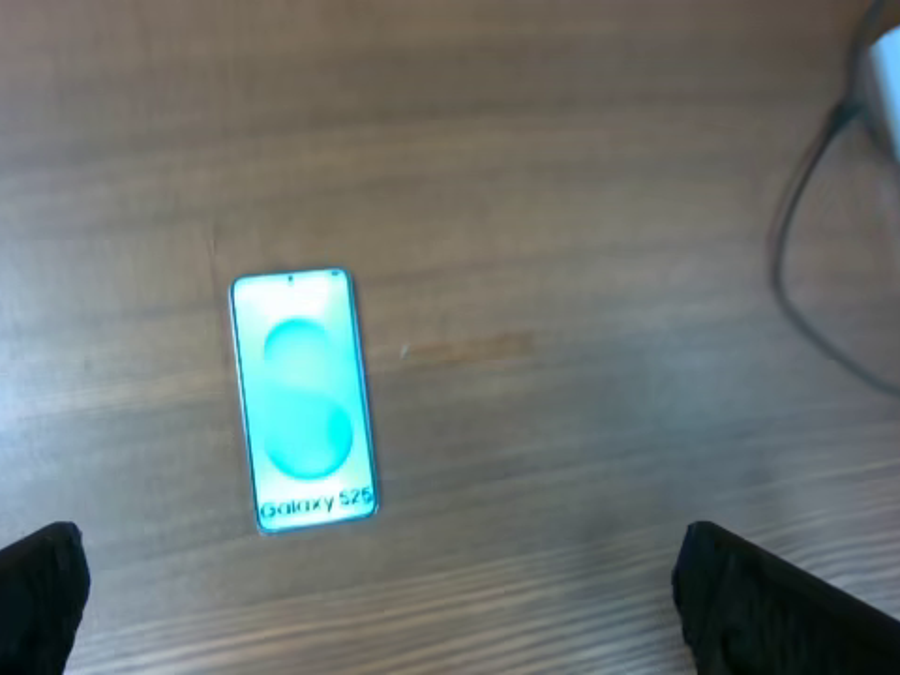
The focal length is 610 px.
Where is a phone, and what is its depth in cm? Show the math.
Position in the image: (302, 383)
Endpoints: (290, 273), (317, 523)
Size in the image = √((317 - 290)² + (523 - 273)²) = 251 px
True size ≈ 14.5 cm
Distance = focal length · true size / size in the image = 610 · 14.5 / 251 = 35.2 cm
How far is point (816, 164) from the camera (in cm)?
44.0
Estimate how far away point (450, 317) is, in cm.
37.6
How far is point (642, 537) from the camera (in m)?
0.39
